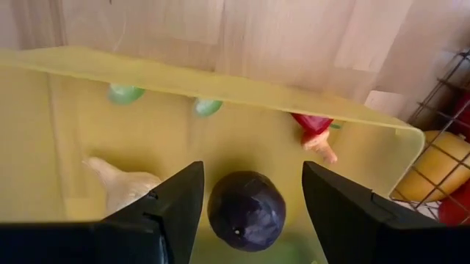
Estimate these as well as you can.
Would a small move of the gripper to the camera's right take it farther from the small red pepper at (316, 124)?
no

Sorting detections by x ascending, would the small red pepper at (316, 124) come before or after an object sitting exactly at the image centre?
after

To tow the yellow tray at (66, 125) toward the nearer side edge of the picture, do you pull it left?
yes

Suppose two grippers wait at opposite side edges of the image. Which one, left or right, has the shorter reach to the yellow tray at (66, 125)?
left

